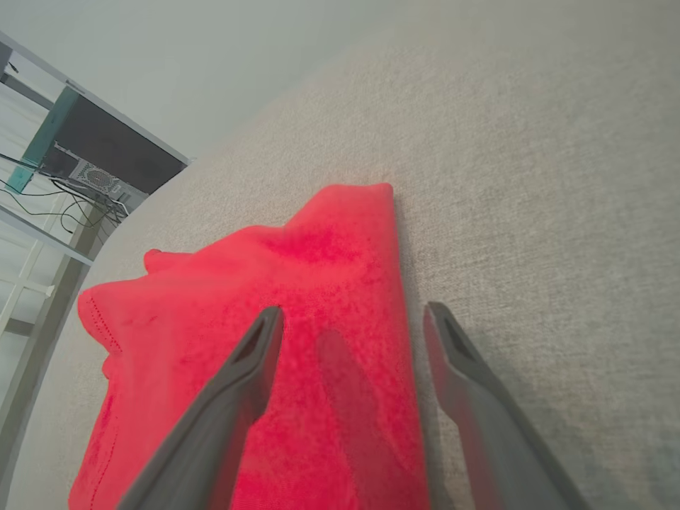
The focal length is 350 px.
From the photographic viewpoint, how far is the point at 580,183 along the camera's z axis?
121 mm

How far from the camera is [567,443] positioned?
0.300 feet

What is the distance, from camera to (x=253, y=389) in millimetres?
80

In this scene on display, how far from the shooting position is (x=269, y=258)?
0.542 ft

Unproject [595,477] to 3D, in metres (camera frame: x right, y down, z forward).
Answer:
(0.068, 0.059, 0.085)

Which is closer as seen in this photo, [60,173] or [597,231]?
[597,231]

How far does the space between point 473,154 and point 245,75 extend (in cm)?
65.4

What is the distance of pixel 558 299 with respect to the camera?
4.28 inches

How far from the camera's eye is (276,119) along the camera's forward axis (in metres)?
0.339

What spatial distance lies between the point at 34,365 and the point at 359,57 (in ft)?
7.677

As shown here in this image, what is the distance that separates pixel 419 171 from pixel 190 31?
2.093 ft

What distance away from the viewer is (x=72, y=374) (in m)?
0.393

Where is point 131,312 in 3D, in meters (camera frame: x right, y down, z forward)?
(-0.114, 0.032, 0.190)

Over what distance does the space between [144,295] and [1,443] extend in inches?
92.60

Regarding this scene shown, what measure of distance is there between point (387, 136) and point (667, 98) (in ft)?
0.408

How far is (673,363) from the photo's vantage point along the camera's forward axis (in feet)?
0.278

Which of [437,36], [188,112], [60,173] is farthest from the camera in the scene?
[60,173]

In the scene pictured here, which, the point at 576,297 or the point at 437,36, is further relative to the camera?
the point at 437,36

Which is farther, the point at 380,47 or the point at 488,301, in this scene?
the point at 380,47

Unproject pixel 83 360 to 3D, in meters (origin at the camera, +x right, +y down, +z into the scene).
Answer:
(-0.283, 0.116, 0.379)

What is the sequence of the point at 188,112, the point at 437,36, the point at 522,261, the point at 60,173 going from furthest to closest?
the point at 60,173 > the point at 188,112 > the point at 437,36 > the point at 522,261

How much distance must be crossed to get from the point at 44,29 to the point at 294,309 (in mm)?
829

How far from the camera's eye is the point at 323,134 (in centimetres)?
26.1
